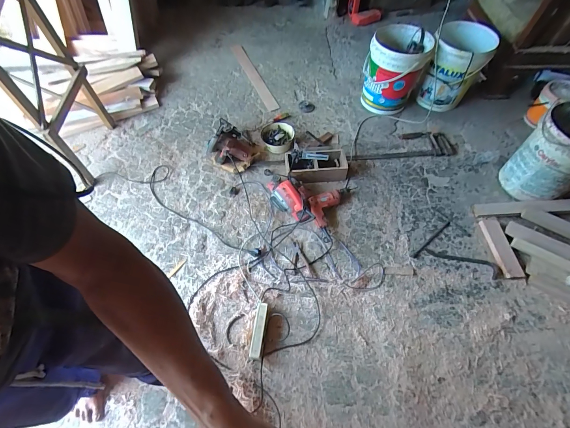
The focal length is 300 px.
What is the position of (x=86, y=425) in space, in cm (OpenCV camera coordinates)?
(-67.4, 71.7, 96.6)

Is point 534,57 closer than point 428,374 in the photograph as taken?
No

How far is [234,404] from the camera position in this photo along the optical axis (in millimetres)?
333

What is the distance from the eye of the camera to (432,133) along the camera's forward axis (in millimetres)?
1744

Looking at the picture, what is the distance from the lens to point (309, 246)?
134.3cm

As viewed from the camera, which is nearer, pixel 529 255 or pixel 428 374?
pixel 428 374

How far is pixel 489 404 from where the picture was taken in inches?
40.95

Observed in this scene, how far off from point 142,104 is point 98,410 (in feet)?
4.961

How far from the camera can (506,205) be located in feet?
4.751

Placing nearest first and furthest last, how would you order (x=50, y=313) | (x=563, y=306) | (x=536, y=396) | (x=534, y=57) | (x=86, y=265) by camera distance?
(x=86, y=265)
(x=50, y=313)
(x=536, y=396)
(x=563, y=306)
(x=534, y=57)

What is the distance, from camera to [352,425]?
1001 mm

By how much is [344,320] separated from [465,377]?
0.451 meters

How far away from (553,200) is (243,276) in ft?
4.816

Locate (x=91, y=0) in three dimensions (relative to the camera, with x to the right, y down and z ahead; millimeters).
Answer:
(-1132, -1240, 1698)

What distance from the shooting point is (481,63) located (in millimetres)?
1618

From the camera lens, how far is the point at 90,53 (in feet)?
5.775

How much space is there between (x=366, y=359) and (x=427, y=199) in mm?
827

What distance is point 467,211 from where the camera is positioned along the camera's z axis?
1.472m

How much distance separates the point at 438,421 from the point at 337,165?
1.118 m

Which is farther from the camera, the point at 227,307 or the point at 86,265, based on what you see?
the point at 227,307

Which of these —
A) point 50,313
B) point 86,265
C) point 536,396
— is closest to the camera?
point 86,265

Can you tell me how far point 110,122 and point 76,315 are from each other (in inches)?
60.48

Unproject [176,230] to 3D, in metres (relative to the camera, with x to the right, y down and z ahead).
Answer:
(-0.516, 0.077, 1.376)
